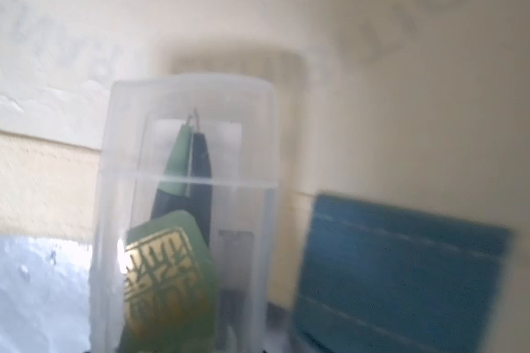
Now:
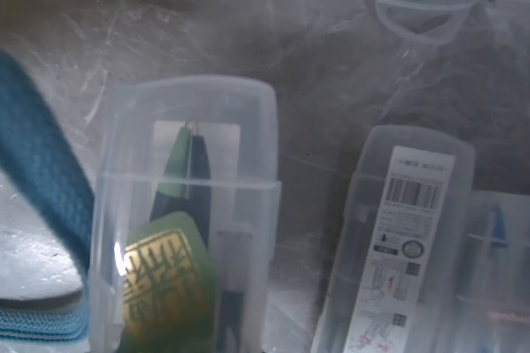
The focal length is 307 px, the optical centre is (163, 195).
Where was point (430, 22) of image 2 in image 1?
out of view
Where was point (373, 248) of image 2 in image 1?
out of view
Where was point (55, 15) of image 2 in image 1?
[364, 221]
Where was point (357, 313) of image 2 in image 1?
out of view
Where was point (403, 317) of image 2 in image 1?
out of view
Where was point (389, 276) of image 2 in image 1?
out of view
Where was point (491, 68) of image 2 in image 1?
out of view
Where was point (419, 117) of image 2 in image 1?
out of view
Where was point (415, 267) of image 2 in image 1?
out of view
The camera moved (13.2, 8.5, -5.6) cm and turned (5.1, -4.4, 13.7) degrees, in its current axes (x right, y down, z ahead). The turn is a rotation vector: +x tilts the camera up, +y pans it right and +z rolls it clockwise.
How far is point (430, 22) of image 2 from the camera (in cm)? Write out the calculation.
In image 1: out of view, so can't triangulate
Depth by eye ≈ 13.8 cm
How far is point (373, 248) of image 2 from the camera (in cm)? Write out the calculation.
In image 1: out of view, so can't triangulate
Depth by eye ≈ 13.6 cm
